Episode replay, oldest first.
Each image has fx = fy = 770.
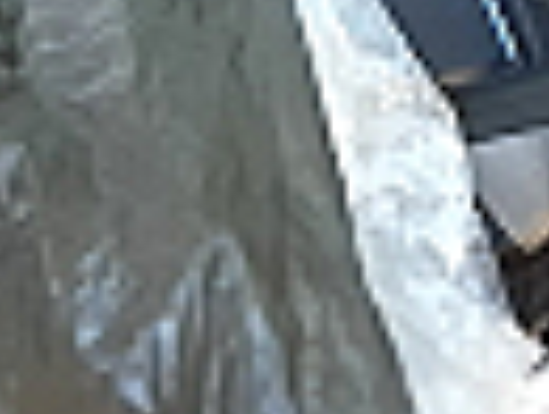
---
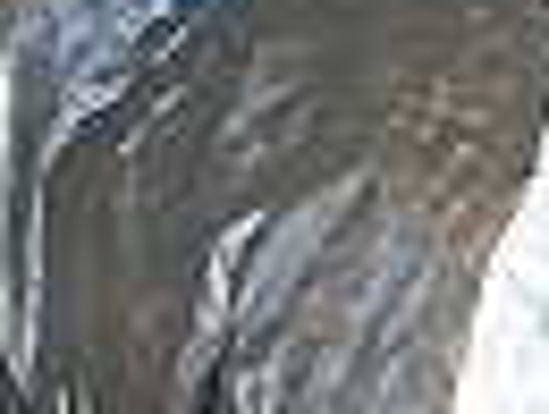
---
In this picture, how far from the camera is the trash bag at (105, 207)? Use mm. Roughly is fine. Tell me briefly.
It's about 150 millimetres away.
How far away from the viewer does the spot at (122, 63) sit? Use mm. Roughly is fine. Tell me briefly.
The depth is 156 millimetres.
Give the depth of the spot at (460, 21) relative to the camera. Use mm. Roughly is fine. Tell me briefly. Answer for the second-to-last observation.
It's roughly 495 millimetres from the lens.
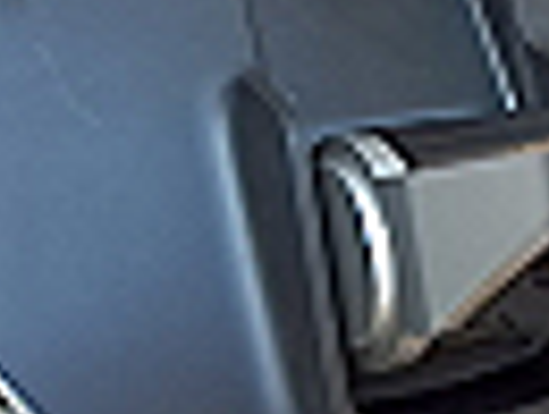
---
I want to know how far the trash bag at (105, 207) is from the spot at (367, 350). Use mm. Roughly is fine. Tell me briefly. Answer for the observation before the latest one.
58 millimetres
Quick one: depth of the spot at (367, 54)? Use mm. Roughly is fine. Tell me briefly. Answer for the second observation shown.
Approximately 149 millimetres.
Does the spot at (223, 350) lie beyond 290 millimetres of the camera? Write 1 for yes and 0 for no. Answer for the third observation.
1
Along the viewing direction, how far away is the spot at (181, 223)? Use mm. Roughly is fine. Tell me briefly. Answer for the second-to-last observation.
It's roughly 145 millimetres from the lens.
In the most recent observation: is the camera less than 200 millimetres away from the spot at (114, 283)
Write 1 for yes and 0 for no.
0
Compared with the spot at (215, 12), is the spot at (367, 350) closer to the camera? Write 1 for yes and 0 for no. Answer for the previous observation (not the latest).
1
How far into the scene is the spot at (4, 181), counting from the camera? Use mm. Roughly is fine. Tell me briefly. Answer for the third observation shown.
400 millimetres, roughly.
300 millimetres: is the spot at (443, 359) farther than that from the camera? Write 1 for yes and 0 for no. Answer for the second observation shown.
0
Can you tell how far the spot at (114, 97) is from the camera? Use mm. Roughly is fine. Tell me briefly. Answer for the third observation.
It's about 423 millimetres away.
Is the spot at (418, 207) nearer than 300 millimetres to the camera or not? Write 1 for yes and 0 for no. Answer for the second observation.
1
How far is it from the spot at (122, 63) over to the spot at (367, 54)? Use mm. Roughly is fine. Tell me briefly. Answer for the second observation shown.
That's roughly 50 millimetres.
